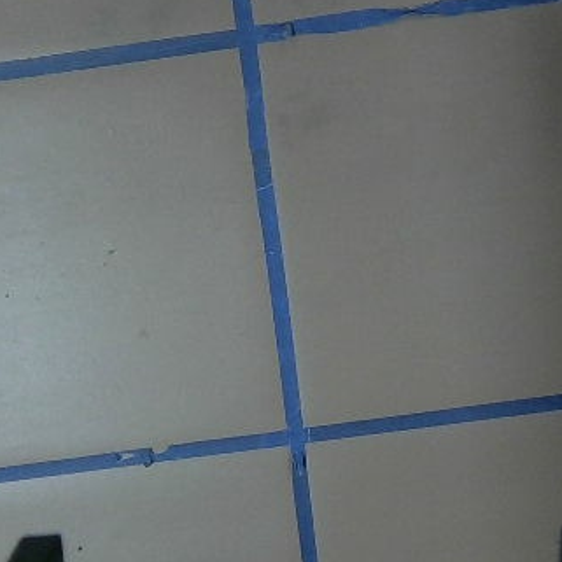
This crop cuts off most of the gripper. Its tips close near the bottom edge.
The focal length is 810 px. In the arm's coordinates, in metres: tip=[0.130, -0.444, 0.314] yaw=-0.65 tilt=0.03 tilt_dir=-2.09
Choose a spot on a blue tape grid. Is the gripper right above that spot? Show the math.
Blue tape grid: at (261, 186)
Spot straight below the gripper: (266, 274)
Offset right in the image ≈ -0.002 m
Offset up in the image ≈ 0.052 m
Image right, in the arm's axes = (cos(yaw), sin(yaw)) = (cos(-0.65), sin(-0.65)) = (0.796, -0.605)
Image up, in the arm's axes = (-sin(yaw), cos(yaw)) = (0.605, 0.796)
Move = offset right × image right + offset up × image up = -0.002 × (0.796, -0.605) + 0.052 × (0.605, 0.796) = (0.030, 0.043) m
New position = tip + move = (0.130, -0.444) + (0.030, 0.043) = (0.160, -0.401) m
Length of the move = √(0.030² + 0.043²) = 0.052 m
Lined up (within 0.02 m)? 0.052 ≥ 0.02, so no
